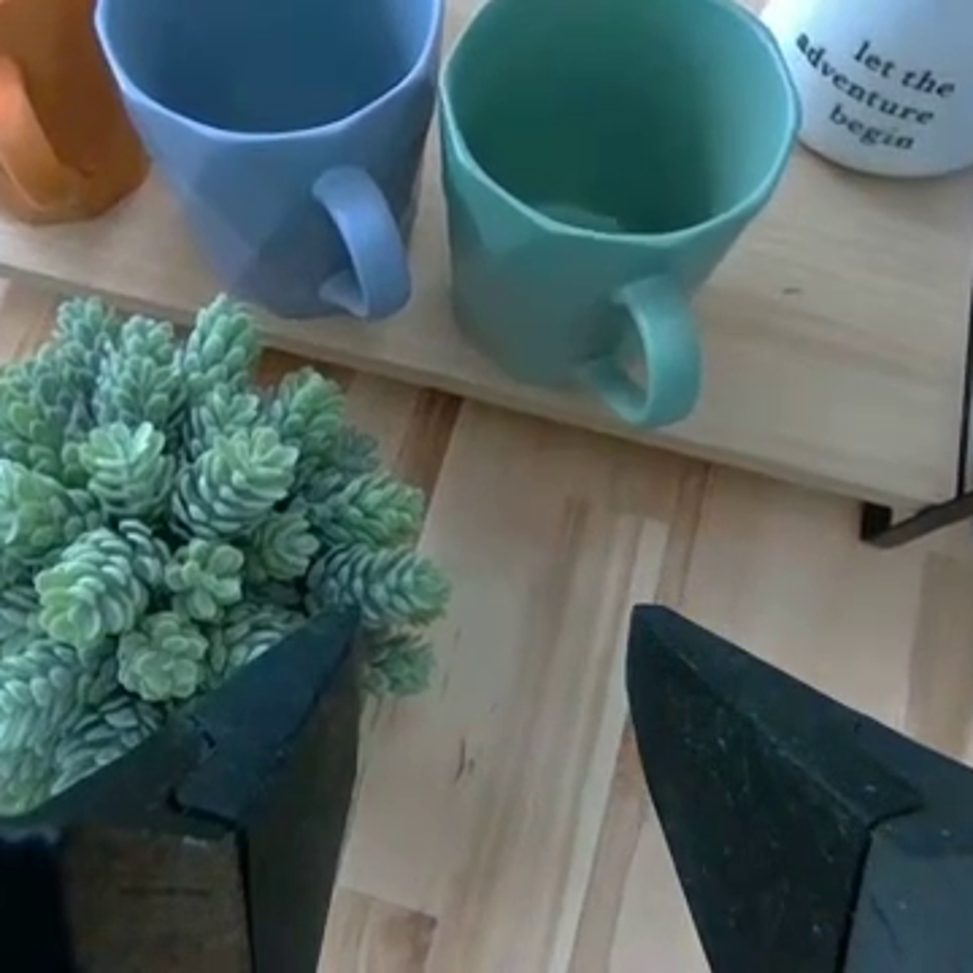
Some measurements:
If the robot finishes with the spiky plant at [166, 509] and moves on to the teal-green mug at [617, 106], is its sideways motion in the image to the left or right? Right
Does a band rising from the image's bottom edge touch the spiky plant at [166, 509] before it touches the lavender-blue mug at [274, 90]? Yes
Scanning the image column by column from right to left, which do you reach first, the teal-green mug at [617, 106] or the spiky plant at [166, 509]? The teal-green mug
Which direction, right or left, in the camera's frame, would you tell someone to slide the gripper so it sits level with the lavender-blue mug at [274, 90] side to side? Left
